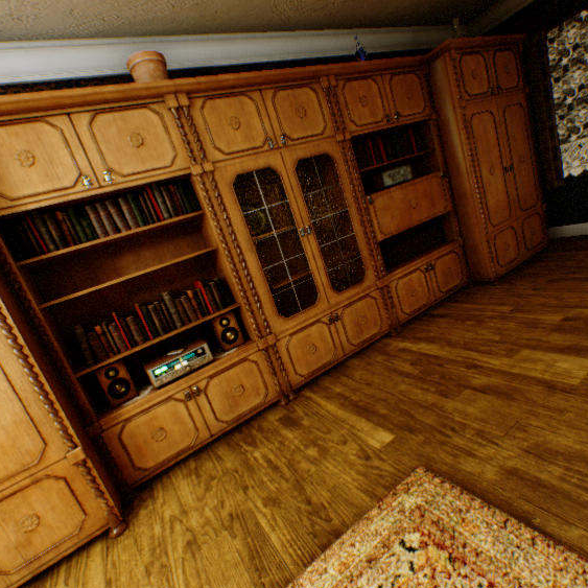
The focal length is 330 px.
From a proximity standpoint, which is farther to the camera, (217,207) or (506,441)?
(217,207)

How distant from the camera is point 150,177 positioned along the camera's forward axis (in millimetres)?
2340

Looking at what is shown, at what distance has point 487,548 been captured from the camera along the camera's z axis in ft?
4.15

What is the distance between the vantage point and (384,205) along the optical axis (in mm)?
3385

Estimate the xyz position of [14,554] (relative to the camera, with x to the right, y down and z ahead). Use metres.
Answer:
(-1.52, 1.42, 1.81)

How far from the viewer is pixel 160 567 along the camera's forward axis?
1.70m

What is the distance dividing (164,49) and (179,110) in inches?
37.9

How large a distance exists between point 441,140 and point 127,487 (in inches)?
173

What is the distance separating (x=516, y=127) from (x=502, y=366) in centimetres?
321

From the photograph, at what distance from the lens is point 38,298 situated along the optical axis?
2157mm

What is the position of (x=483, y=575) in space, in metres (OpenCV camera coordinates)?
(0.68, 1.02, 1.18)

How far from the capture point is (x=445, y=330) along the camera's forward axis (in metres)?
3.20

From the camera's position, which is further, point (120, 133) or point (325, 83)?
point (325, 83)

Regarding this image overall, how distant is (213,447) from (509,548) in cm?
199

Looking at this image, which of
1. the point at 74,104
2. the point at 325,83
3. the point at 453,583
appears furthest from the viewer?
the point at 325,83

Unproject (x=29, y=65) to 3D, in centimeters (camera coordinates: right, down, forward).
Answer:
(-193, -167, 250)

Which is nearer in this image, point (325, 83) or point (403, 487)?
point (403, 487)

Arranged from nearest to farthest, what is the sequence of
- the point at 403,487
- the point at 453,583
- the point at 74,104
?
1. the point at 453,583
2. the point at 403,487
3. the point at 74,104

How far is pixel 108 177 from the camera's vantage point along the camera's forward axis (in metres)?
2.21

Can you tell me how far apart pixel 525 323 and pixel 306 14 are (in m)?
3.47

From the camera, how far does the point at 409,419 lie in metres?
2.16

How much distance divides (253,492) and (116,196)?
2.19m

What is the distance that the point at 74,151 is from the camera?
213 cm
